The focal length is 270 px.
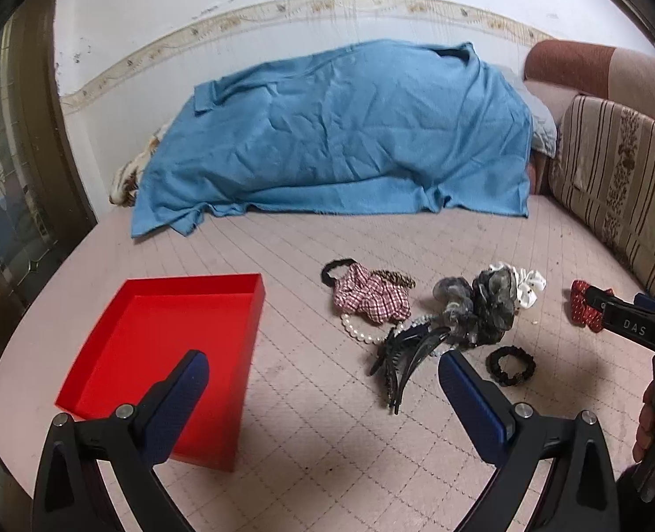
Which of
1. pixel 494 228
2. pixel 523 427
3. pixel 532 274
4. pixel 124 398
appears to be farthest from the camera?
pixel 494 228

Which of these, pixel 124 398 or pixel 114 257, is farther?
pixel 114 257

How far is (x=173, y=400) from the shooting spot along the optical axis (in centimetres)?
7.2

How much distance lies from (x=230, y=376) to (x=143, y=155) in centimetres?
76.6

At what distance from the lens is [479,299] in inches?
10.55

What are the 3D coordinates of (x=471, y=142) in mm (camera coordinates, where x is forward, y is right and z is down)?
(498, 322, -277)

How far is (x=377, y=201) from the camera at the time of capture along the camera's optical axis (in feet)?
1.76

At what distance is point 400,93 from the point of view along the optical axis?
1.504 ft

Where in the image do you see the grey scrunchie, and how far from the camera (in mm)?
[489,307], 251 mm

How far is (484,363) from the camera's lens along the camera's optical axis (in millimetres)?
242

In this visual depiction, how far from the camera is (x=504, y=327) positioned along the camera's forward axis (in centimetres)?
22.8

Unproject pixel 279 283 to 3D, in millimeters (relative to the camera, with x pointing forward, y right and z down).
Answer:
(371, -67, 25)

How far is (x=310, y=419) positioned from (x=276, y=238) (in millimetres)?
321

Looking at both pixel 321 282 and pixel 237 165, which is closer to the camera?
pixel 321 282

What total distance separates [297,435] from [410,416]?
0.338 ft

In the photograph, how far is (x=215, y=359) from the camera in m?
0.27

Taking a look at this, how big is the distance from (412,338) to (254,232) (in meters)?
0.35

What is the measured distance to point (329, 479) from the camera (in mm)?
167
